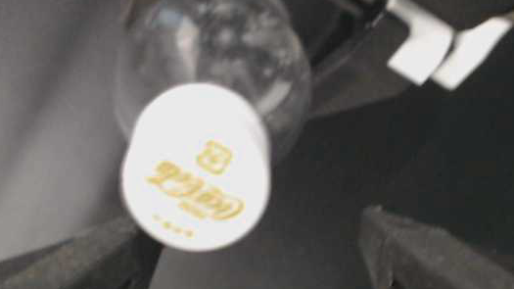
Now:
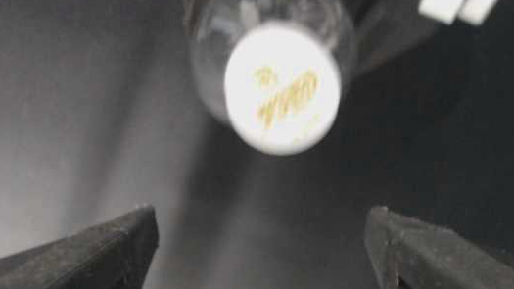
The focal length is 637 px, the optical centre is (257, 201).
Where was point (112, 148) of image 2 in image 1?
[24, 132]
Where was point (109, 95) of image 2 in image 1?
[28, 72]
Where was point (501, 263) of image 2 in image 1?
on the gripper
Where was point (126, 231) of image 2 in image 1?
on the gripper
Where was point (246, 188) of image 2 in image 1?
hidden
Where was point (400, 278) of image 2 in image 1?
on the gripper
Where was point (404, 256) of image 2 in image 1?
on the gripper
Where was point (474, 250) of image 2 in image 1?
on the gripper
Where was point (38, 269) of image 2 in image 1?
on the gripper
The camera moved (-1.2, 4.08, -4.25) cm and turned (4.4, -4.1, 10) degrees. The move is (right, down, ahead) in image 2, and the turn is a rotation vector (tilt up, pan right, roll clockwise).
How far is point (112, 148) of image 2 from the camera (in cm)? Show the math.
In image 1: (24, 132)
Lens distortion: small
Corrected for the turn = (24, 132) rotated by (-4.4, 4.1, -10) degrees = (71, 218)
Parallax in y = 218 − 148 = 70 px
Pixels from centre = 218 − 201 = 17 px
Depth = (focal length × move down − pixels from centre × move ahead) / parallax = (637 × 4.08 − 17 × (-4.25)) / 70 = (2598.96 − (-72.25)) / 70 = 2671.21 / 70 = 38.2 cm
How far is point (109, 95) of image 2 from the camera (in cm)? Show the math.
In image 1: (28, 72)
Lens distortion: small
Corrected for the turn = (28, 72) rotated by (-4.4, 4.1, -10) degrees = (66, 161)
Parallax in y = 161 − 95 = 66 px
Pixels from centre = 161 − 201 = -40 px
Depth = (focal length × move down − pixels from centre × move ahead) / parallax = (637 × 4.08 − (-40) × (-4.25)) / 66 = (2598.96 − 170) / 66 = 2428.96 / 66 = 36.8 cm
